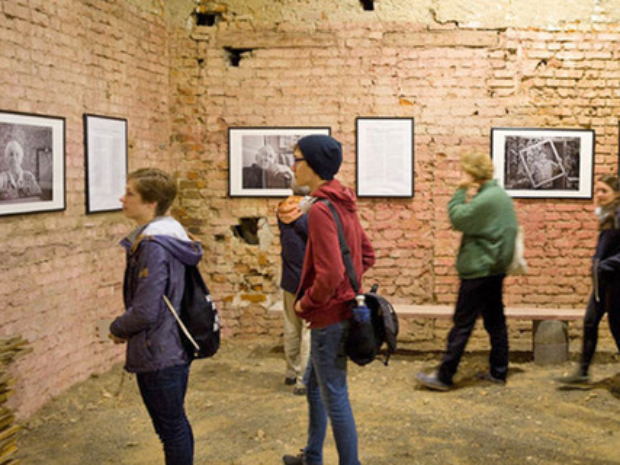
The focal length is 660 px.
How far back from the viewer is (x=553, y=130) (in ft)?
22.8

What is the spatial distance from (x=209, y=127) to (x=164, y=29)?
1.12m

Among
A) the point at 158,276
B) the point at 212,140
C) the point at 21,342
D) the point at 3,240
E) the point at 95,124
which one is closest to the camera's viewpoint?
the point at 158,276

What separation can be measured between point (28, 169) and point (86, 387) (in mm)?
1966

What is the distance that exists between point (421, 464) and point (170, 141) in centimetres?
432

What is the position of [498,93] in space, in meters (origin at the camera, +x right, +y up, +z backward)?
(1.98, 1.46, -6.93)

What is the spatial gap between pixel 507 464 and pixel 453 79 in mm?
4078

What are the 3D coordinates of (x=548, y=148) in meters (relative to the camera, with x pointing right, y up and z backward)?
(2.49, 0.88, -6.96)

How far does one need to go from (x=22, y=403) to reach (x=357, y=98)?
170 inches

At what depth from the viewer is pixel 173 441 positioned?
320 centimetres

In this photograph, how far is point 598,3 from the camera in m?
6.89

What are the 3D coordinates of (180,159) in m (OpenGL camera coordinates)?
(-1.40, 0.80, -7.03)

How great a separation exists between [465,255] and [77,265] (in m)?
3.22

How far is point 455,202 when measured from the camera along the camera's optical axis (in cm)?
541

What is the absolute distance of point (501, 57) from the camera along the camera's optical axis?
690 cm

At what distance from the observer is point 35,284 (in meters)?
4.87

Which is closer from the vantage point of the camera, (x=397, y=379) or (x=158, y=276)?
(x=158, y=276)

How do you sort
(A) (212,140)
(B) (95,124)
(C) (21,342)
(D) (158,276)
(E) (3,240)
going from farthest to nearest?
(A) (212,140), (B) (95,124), (E) (3,240), (C) (21,342), (D) (158,276)

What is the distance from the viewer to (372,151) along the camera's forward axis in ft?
22.7

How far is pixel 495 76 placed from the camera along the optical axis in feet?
22.7

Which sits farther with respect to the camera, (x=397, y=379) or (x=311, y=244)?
(x=397, y=379)

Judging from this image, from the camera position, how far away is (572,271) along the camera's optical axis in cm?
706

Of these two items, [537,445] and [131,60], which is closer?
[537,445]
